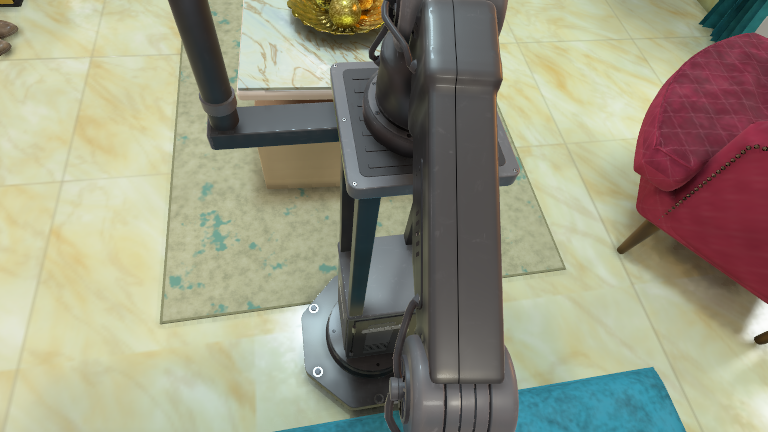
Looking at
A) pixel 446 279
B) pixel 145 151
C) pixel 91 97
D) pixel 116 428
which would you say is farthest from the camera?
pixel 91 97

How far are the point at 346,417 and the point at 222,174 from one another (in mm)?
885

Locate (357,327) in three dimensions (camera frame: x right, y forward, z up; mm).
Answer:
(-53, 893, -224)

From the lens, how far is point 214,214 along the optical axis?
144.1 cm

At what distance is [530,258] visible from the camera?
4.809ft

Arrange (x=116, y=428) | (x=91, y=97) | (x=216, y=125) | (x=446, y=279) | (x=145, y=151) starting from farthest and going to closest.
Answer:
(x=91, y=97) > (x=145, y=151) > (x=116, y=428) > (x=216, y=125) > (x=446, y=279)

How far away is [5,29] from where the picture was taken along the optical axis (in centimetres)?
174.8

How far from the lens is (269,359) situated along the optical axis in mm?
1230

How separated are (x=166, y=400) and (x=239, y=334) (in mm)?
236

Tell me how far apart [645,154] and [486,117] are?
1.080 metres

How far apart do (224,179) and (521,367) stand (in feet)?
3.668

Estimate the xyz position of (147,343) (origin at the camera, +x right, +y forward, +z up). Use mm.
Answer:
(-649, 1222, -350)

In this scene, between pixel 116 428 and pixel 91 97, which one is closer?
pixel 116 428

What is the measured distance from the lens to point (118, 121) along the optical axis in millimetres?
1605

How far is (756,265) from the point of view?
116.2cm

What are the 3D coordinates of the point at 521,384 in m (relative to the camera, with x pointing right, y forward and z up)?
(0.389, 1.258, -0.477)

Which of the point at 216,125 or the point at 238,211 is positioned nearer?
the point at 216,125

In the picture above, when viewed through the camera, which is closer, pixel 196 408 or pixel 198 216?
pixel 196 408

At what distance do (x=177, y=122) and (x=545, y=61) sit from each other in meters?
1.568

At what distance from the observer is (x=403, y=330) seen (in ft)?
1.077

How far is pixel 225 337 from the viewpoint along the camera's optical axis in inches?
49.18

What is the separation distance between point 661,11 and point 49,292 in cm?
289.2

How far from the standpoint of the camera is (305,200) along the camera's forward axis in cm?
150.1
